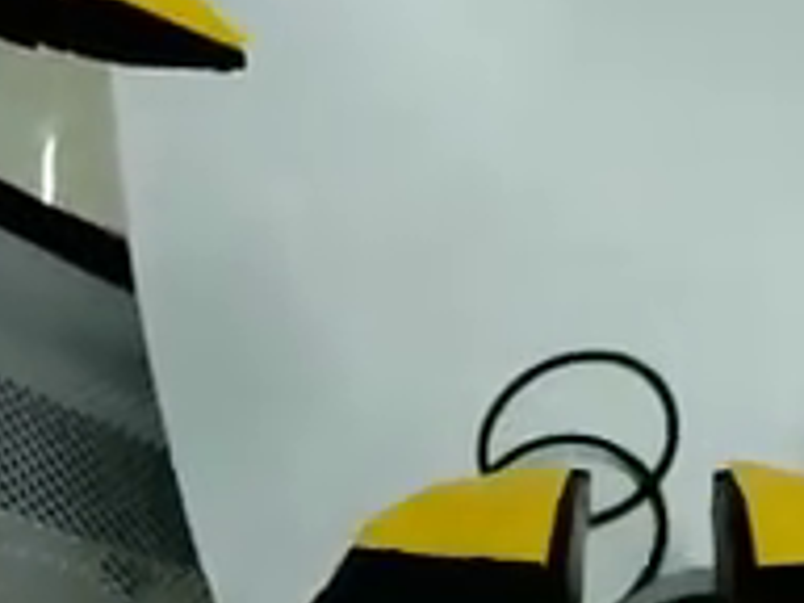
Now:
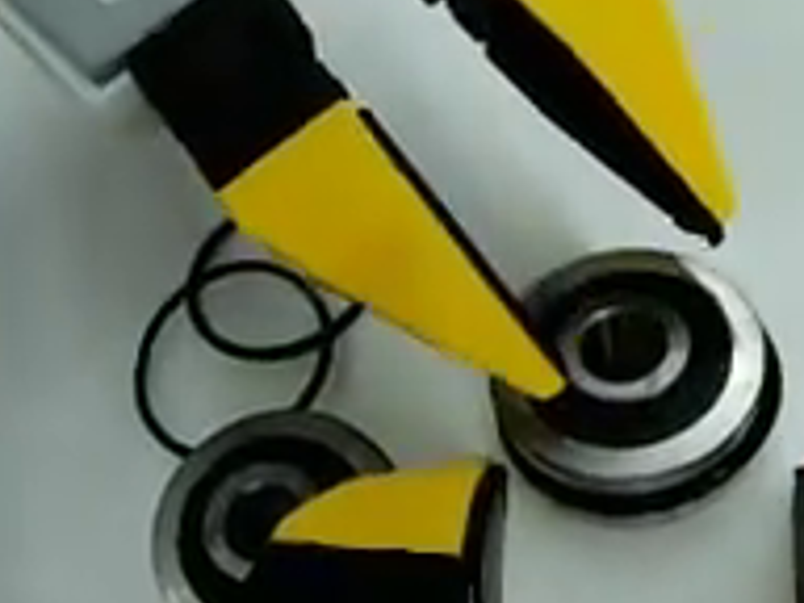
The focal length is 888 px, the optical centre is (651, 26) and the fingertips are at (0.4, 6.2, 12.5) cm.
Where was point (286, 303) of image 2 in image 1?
[596, 463]
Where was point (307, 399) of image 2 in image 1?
[659, 549]
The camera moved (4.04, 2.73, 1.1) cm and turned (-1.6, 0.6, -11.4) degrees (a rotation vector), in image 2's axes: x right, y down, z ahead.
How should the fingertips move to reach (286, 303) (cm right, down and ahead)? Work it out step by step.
In image 1: (596, 463)
Lens distortion: too large to triangulate
Depth: about 15.8 cm
Right of the camera: about -7.2 cm
Down from the camera: about 5.4 cm
From the fingertips = (right, down, depth) - fingertips = (-7.2, 5.4, 15.8) - (0.4, 6.2, 12.5) = (-7.6, -0.8, 3.3) cm
If I closed now, would that point be between the fingertips? no
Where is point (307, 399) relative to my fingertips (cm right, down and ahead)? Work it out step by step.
In image 1: (659, 549)
Lens distortion: too large to triangulate
Depth: about 13.8 cm
Right of the camera: about -6.0 cm
Down from the camera: about 6.6 cm
From the fingertips = (right, down, depth) - fingertips = (-6.0, 6.6, 13.8) - (0.4, 6.2, 12.5) = (-6.4, 0.4, 1.3) cm
If I closed now, would that point be between the fingertips? no
